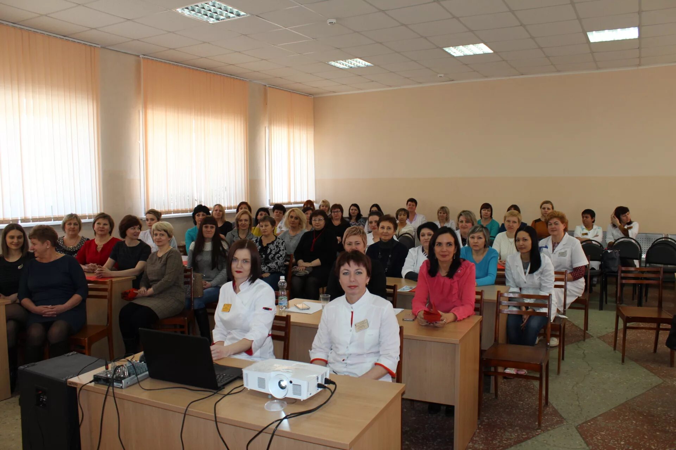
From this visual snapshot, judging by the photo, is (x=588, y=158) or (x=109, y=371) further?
(x=588, y=158)

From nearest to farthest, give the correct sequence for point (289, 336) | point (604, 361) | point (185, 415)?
point (185, 415), point (289, 336), point (604, 361)

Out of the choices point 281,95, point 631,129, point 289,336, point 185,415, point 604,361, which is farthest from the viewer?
point 281,95

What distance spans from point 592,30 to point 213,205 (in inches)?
256

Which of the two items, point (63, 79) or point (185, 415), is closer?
point (185, 415)

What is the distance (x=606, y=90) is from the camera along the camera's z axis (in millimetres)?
8719

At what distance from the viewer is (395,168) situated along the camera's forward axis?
10.7 metres

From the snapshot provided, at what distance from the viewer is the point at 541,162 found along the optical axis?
30.5 ft

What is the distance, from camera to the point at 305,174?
11.5m

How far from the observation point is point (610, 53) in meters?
7.71

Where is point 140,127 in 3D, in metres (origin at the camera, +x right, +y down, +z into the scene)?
(-3.09, -1.53, 7.89)

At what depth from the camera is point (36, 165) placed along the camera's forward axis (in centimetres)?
661

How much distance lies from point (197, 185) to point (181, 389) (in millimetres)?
6965

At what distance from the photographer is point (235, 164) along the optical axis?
31.4ft

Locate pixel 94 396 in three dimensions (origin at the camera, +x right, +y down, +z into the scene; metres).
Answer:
(-1.14, 0.80, 2.36)

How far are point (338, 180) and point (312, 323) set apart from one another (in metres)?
8.21

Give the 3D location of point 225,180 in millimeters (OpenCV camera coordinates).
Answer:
(-2087, -826, 9375)

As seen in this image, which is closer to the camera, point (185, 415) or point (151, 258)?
point (185, 415)

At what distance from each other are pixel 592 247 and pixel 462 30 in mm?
3523

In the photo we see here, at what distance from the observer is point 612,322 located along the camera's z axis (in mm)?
6191

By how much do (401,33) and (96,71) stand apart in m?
4.34

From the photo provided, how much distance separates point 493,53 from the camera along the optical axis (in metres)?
7.82

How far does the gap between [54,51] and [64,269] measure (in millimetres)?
3892
